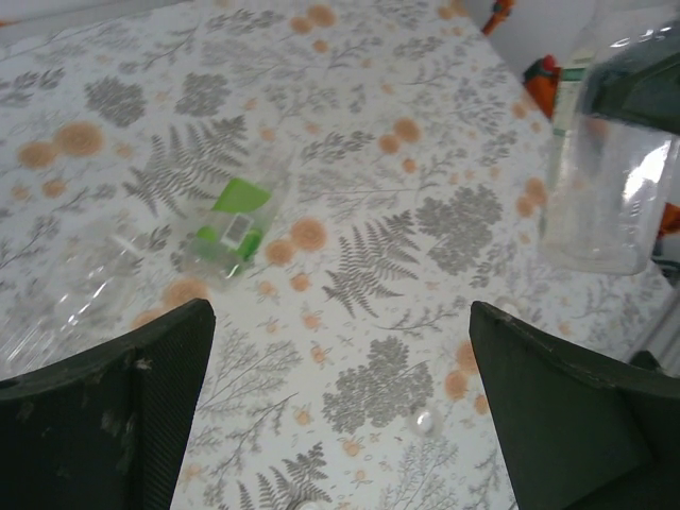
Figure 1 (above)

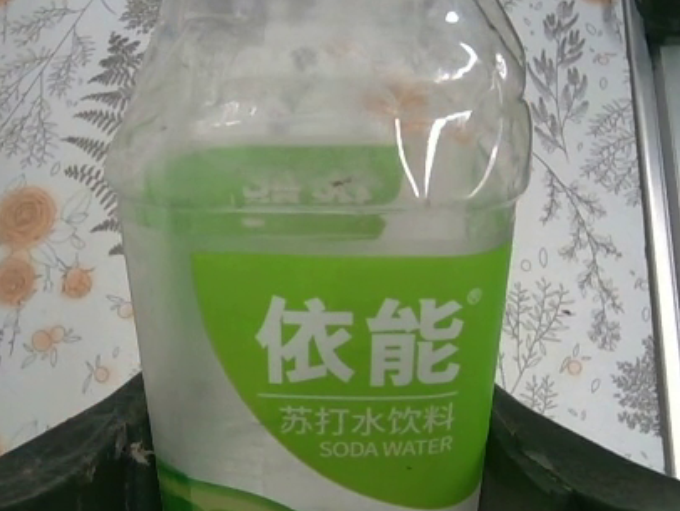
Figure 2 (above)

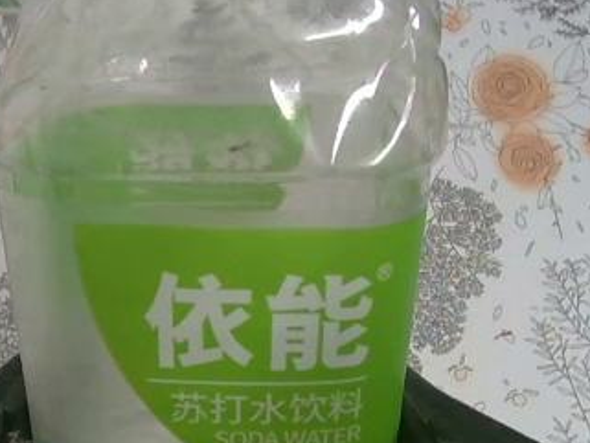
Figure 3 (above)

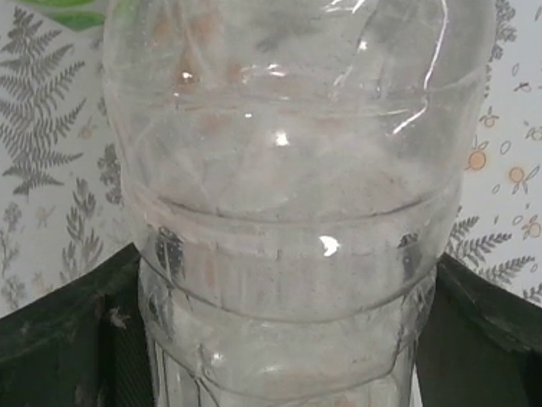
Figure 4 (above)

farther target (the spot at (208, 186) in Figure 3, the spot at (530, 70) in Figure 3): The spot at (530, 70) in Figure 3
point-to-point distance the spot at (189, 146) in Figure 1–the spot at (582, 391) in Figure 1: 0.453 meters
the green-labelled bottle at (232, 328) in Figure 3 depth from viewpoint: 0.084 meters
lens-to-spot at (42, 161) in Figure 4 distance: 0.450 meters
